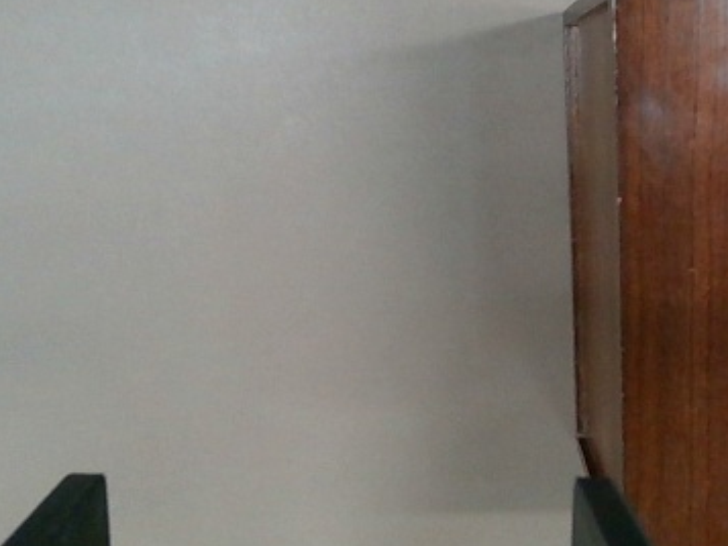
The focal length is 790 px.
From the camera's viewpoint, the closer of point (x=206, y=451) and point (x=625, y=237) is point (x=625, y=237).
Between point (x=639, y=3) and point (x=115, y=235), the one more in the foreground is point (x=639, y=3).
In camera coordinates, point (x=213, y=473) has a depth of 28.0 inches.
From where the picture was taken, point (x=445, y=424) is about 26.4 inches away.
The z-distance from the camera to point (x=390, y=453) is 26.9 inches.
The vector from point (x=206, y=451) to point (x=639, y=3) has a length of 20.3 inches.
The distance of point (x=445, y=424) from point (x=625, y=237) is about 12.2 inches.
